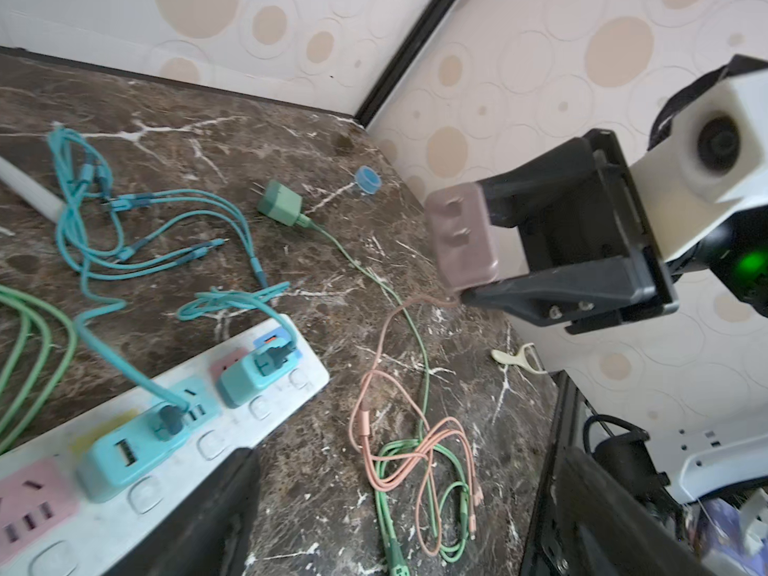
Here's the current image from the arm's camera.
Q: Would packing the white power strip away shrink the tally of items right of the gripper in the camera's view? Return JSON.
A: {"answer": "no"}
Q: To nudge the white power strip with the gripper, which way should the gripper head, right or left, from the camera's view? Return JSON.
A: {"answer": "left"}
